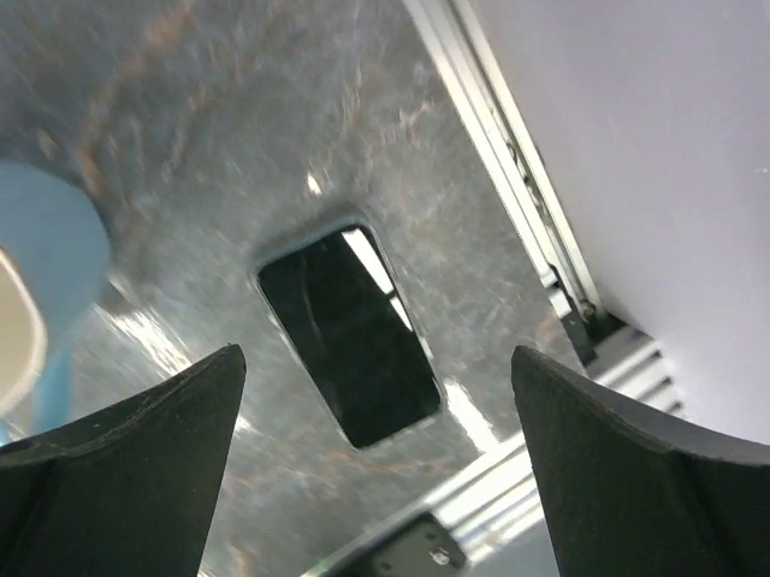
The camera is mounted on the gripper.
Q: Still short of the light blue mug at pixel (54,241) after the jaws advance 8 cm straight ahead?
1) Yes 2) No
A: 2
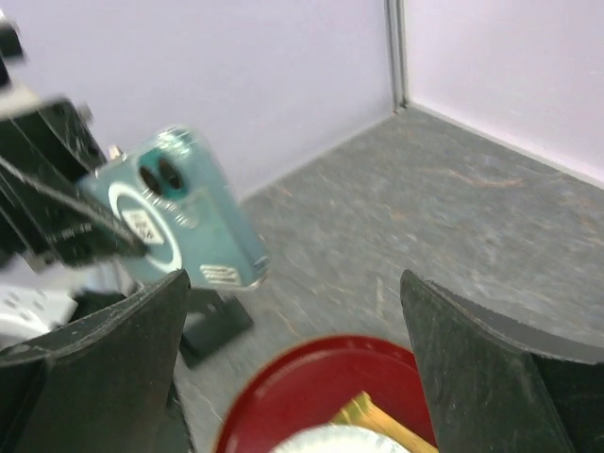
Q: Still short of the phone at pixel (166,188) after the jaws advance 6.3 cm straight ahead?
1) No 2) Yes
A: 1
